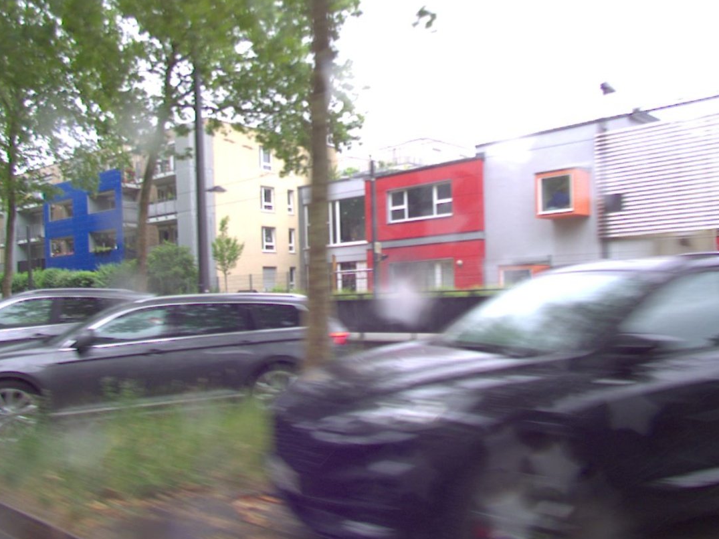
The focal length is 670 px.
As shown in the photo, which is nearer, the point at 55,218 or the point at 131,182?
the point at 131,182

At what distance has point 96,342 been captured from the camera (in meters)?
6.92

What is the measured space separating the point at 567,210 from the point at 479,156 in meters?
5.29

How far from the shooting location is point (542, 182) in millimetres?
26798

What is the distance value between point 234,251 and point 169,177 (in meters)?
9.43

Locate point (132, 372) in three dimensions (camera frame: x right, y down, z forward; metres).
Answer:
(-1.95, 0.86, 5.66)

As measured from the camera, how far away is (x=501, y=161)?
1154 inches

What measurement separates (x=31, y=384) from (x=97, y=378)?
63 cm

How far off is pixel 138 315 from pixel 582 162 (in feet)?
75.1

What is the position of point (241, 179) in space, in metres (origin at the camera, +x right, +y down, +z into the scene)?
(-8.01, -5.88, 45.42)

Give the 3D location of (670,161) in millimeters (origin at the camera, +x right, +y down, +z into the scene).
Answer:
(11179, -3766, 24250)

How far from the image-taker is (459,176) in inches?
1189

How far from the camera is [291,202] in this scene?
49.3 meters

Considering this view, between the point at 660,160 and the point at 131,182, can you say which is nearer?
the point at 660,160

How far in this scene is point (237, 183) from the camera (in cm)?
4516

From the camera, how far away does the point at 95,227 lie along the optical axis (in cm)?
4871

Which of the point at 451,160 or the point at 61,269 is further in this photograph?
the point at 61,269

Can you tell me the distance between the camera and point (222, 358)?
7267 millimetres

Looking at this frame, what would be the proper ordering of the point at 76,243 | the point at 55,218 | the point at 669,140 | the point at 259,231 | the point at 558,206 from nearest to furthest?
the point at 669,140 → the point at 558,206 → the point at 259,231 → the point at 76,243 → the point at 55,218

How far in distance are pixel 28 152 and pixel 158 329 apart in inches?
1192

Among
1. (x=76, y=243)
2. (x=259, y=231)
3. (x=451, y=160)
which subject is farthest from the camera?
(x=76, y=243)

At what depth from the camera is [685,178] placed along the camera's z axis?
23.9 m

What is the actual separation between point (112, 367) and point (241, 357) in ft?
6.24
